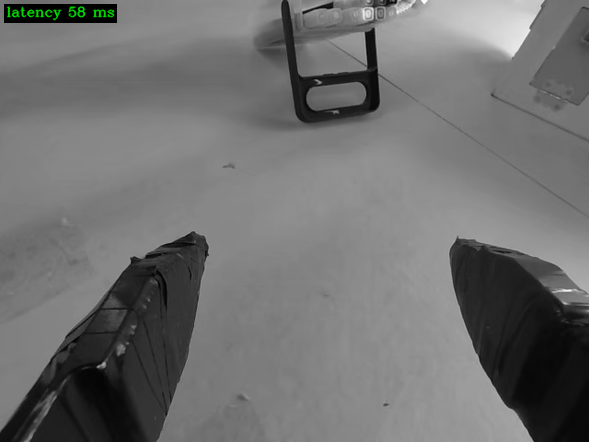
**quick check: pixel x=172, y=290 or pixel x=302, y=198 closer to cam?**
Pixel x=172, y=290 is in front.

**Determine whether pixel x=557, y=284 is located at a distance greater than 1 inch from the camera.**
Yes.

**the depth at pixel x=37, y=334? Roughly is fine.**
It's roughly 6 inches from the lens.

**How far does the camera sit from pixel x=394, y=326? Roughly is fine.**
Its depth is about 7 inches.

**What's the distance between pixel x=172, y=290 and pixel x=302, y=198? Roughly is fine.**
Straight line: 6 inches.

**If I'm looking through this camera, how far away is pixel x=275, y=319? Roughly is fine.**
Around 7 inches.

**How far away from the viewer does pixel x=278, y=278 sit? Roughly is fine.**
Pixel x=278, y=278 sits about 7 inches away.

